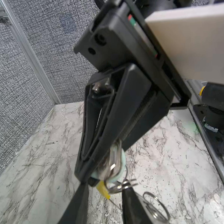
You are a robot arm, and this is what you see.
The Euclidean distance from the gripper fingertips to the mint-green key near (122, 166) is 31 mm.
